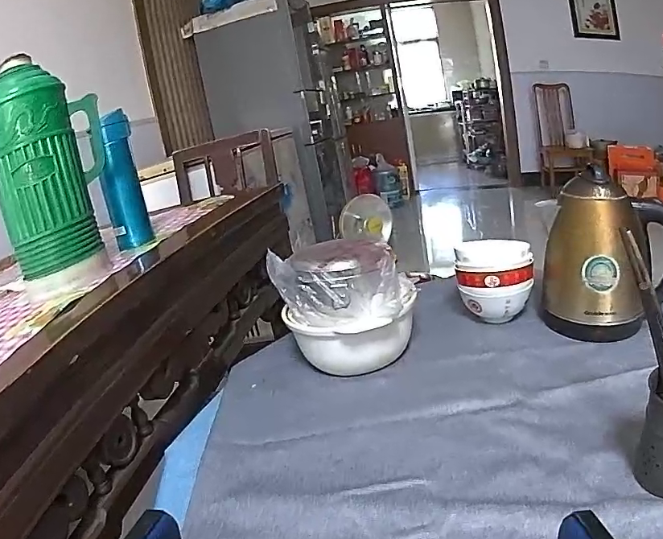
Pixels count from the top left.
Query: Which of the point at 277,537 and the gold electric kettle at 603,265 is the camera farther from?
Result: gold electric kettle at 603,265
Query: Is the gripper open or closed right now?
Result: The gripper is open, with its two blue tips spread wide apart.
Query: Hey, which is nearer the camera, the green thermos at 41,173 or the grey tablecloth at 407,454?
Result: grey tablecloth
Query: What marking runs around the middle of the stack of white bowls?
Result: A red band
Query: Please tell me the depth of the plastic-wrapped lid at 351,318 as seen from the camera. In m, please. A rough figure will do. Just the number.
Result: 0.60
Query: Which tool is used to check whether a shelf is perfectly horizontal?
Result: A spirit level
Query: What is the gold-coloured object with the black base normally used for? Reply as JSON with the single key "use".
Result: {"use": "boiling water"}
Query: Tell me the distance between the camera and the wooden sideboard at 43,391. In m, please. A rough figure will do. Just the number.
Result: 0.39
